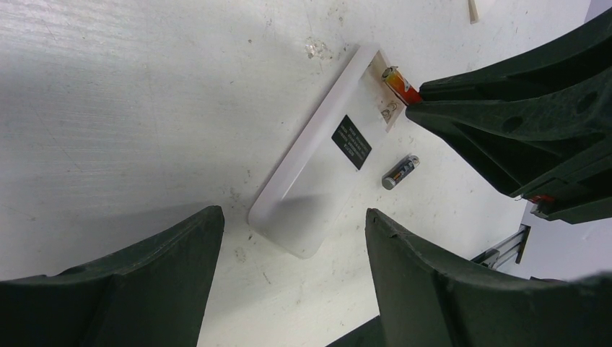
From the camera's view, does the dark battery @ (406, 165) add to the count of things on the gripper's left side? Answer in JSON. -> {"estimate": "no"}
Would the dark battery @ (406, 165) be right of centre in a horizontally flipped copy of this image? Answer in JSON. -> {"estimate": "no"}
